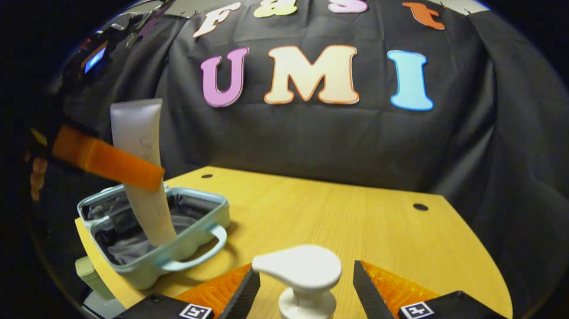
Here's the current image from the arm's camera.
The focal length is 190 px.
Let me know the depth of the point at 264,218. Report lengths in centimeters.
46.8 cm

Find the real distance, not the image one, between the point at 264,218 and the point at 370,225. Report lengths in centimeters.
27.7 cm

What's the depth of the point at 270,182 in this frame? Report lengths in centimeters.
73.0 cm

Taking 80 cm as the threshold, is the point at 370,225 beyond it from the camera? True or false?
False

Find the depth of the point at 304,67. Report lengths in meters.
0.689 m

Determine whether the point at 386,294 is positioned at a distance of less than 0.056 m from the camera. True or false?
False

